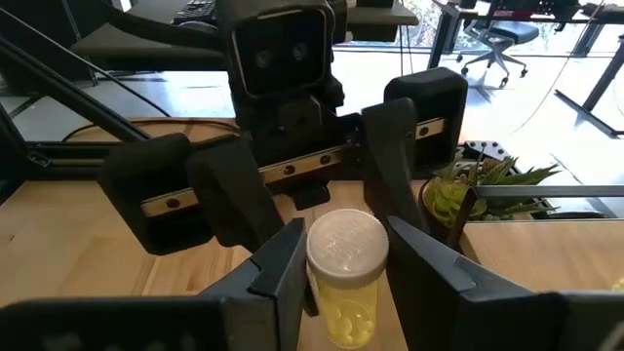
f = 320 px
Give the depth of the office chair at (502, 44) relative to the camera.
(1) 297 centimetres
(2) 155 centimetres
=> 1
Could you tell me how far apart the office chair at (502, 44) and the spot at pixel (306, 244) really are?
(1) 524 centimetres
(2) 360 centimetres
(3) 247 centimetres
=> 2
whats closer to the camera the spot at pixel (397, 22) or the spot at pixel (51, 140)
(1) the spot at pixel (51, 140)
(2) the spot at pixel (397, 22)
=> 1
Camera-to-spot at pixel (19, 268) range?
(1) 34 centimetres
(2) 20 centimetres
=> 1
